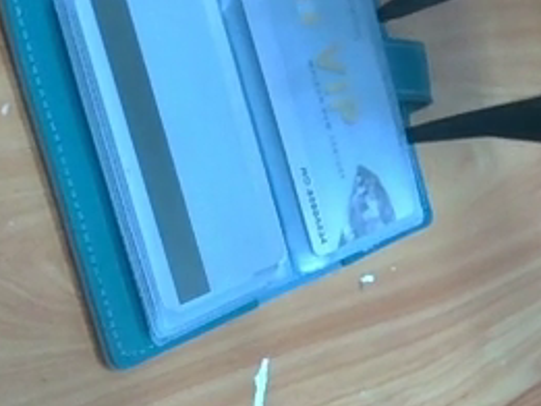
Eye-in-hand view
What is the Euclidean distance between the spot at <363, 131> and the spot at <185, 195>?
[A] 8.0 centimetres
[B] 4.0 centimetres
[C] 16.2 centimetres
A

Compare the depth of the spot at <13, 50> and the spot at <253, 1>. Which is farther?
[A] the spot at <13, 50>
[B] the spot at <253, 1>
B

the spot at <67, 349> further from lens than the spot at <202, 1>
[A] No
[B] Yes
A

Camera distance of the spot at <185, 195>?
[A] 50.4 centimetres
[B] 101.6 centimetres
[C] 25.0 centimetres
C

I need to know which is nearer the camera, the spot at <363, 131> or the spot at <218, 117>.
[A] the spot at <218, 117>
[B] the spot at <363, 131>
A

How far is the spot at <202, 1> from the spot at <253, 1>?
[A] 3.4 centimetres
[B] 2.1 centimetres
B

